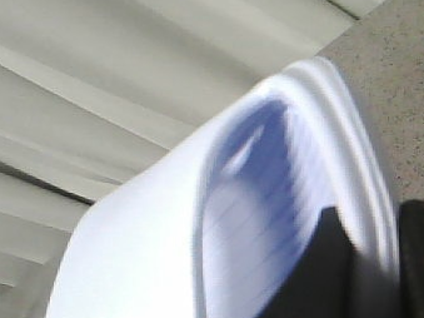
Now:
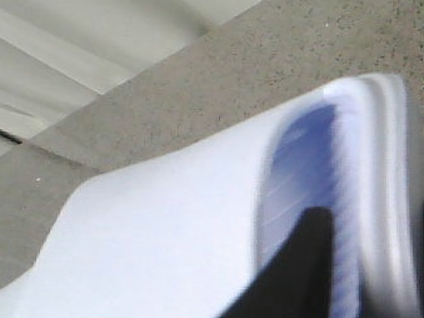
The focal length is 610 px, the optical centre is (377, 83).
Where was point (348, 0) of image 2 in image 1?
[387, 43]
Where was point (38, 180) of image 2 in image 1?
hidden
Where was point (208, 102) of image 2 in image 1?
hidden
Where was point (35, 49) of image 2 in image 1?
[128, 121]
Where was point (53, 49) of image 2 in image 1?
[142, 119]
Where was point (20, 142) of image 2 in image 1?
hidden
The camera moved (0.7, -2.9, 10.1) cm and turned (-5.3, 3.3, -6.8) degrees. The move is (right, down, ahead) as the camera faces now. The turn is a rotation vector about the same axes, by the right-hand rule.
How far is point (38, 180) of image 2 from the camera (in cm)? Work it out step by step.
Same point in image 1: hidden, so can't triangulate
Depth ≈ 75.5 cm
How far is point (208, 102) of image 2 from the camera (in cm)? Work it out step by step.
Same point in image 1: hidden, so can't triangulate
Depth ≈ 56.5 cm
